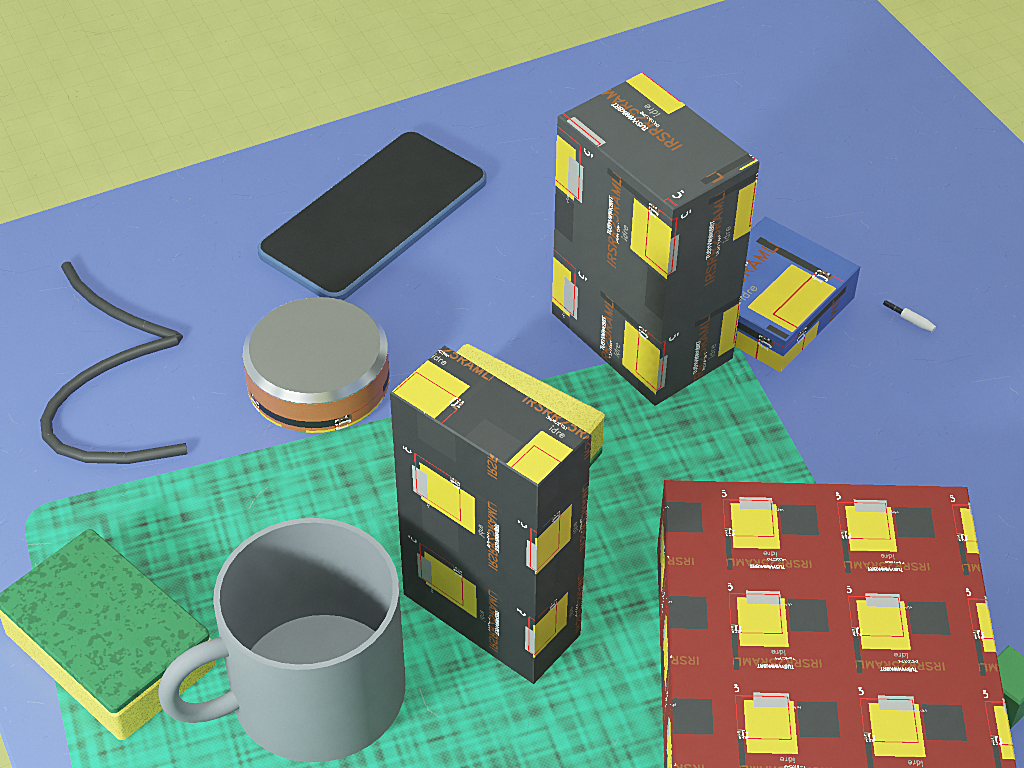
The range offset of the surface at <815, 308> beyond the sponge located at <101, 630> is 16.0 centimetres.
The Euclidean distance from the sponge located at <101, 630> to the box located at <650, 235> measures 35.9 centimetres.
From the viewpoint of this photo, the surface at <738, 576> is 94.4 centimetres away.
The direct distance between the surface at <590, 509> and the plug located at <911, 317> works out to 24.9 centimetres.
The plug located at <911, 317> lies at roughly 114.5 centimetres from the camera.
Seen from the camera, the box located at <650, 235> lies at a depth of 101.4 centimetres.
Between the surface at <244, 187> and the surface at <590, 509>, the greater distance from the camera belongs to the surface at <244, 187>.
